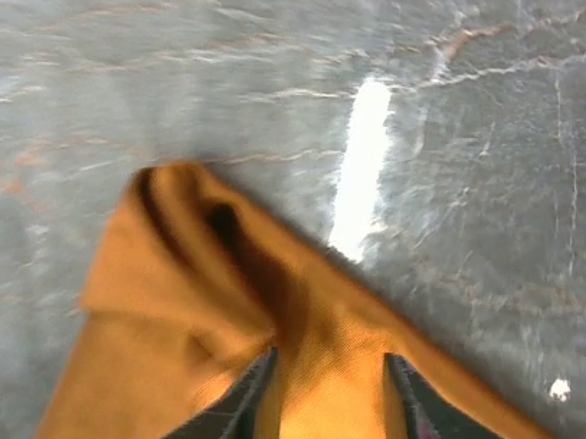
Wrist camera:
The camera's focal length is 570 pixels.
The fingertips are 3.3 centimeters off the table.
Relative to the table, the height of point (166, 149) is 0.0 centimeters.
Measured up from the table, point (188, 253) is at 1.6 centimeters.
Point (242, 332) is 2.0 centimeters above the table.
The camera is 15.5 centimeters above the table.
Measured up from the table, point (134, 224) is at 1.9 centimeters.
